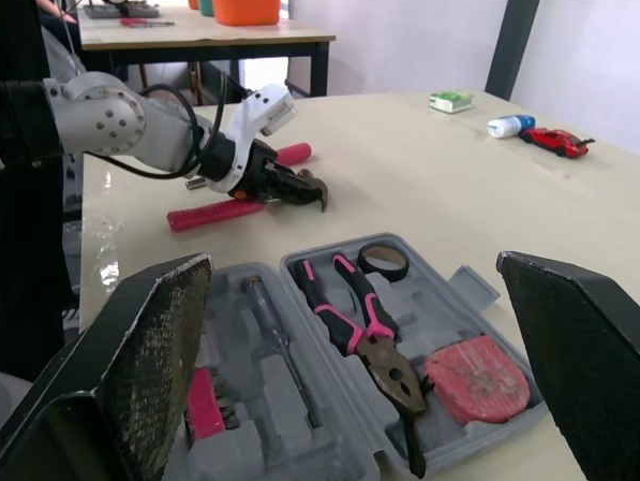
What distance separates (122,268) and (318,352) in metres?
0.199

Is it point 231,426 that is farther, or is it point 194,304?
point 231,426

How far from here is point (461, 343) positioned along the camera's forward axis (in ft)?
0.930

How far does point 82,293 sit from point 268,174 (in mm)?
200

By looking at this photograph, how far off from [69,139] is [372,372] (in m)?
0.286

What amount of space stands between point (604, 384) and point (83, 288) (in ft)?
1.208

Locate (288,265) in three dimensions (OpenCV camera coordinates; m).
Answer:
(-0.026, 0.021, 0.349)

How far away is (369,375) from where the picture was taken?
0.270 m

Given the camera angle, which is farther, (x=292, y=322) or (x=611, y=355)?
(x=292, y=322)

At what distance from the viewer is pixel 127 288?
0.072 meters

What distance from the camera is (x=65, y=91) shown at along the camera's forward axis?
0.315 meters

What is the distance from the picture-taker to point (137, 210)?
1.450ft

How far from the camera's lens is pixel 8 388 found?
0.355m

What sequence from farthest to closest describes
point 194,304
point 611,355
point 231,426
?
point 231,426
point 194,304
point 611,355

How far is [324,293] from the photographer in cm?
32.8

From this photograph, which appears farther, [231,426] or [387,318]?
[387,318]

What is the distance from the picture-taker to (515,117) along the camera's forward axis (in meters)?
0.648

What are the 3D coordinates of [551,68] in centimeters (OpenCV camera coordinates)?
(45.6, -33.9, 81.8)

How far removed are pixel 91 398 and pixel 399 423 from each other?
221mm

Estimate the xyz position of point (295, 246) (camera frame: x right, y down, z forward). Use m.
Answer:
(-0.024, 0.005, 0.396)

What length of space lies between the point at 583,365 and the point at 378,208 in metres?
0.393

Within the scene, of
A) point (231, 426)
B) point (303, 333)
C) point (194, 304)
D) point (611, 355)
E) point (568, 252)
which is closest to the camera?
point (611, 355)

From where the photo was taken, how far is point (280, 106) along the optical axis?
40.7 centimetres
